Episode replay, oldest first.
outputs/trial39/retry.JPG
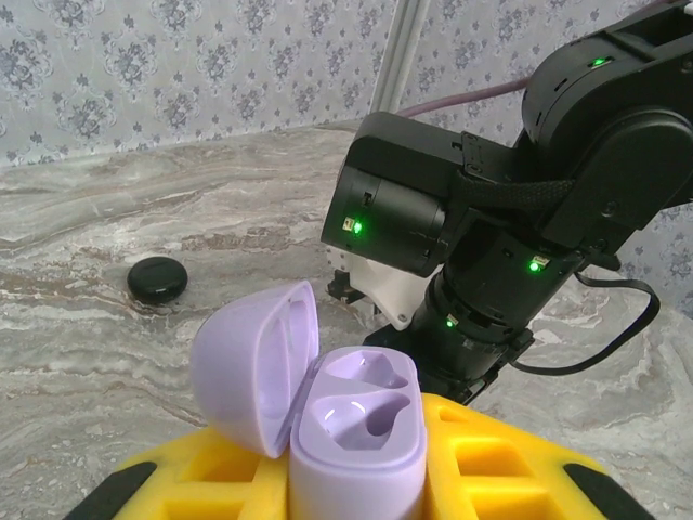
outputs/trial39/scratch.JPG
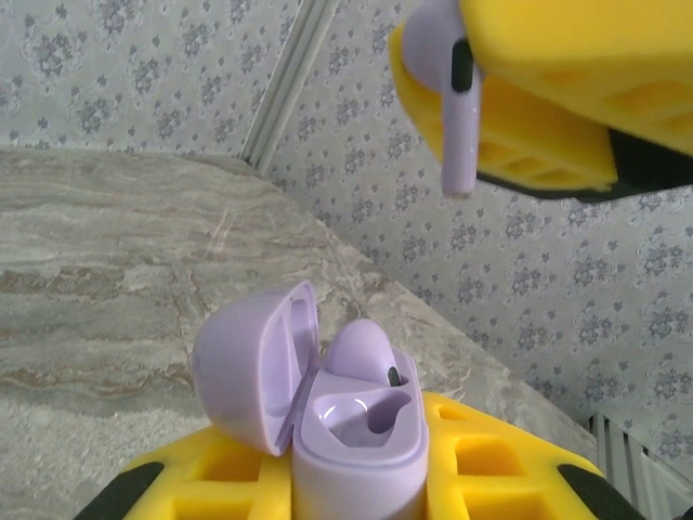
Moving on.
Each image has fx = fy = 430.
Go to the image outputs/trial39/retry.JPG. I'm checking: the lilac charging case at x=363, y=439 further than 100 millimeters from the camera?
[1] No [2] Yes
1
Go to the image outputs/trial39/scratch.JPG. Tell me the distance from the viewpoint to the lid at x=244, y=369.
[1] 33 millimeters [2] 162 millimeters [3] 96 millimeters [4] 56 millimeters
4
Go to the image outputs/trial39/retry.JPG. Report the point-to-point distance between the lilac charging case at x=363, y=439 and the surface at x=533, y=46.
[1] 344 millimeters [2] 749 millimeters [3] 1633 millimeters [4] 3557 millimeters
2
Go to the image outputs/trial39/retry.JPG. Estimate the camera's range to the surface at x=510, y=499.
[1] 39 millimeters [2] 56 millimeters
2
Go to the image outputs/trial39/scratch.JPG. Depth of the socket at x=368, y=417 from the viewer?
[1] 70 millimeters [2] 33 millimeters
1
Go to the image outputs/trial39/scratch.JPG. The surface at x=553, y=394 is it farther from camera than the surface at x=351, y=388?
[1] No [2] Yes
2
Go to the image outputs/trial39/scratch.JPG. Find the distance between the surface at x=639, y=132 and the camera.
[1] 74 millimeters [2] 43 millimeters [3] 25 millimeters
1
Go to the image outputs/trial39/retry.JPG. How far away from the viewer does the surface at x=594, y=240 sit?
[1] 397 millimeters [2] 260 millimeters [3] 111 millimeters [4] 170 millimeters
4
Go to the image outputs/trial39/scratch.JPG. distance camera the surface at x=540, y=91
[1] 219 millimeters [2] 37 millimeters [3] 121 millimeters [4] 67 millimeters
4
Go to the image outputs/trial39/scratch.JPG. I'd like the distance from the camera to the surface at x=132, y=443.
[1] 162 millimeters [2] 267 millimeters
2
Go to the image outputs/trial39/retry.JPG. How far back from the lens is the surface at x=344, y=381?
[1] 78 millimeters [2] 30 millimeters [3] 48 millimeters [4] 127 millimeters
1
